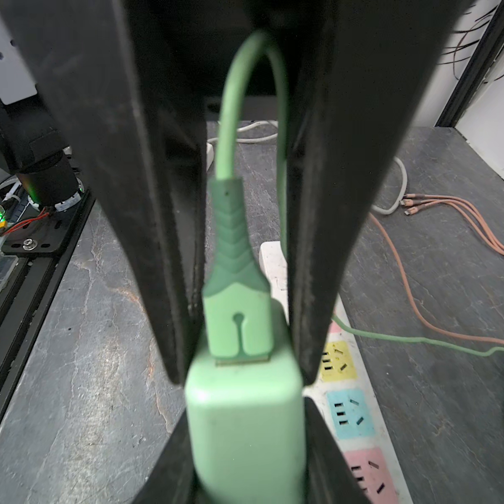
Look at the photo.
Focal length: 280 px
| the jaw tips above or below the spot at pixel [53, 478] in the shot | above |
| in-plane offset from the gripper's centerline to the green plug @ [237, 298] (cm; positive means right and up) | [0, 5] |
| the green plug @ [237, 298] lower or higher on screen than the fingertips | higher |
